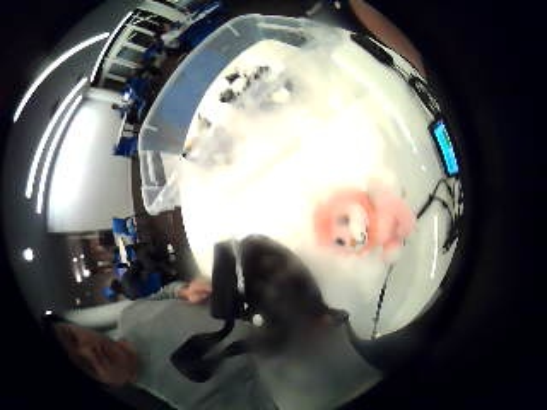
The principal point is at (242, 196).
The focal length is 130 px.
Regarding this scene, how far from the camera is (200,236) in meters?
0.40

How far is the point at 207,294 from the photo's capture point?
0.32 metres

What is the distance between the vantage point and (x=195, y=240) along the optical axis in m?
0.41

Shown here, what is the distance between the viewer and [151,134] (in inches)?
13.19

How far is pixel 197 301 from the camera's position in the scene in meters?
0.31

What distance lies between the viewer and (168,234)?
210.7cm

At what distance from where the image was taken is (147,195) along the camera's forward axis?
0.26 metres
